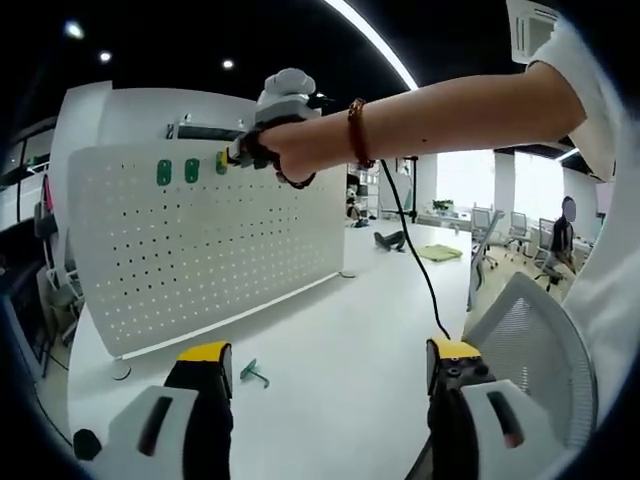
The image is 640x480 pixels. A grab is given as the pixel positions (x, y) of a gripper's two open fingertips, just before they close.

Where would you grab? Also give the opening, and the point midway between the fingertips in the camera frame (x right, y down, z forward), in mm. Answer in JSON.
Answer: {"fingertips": [[245, 358], [261, 390]], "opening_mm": 78, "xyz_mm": [-113, 199, 272]}

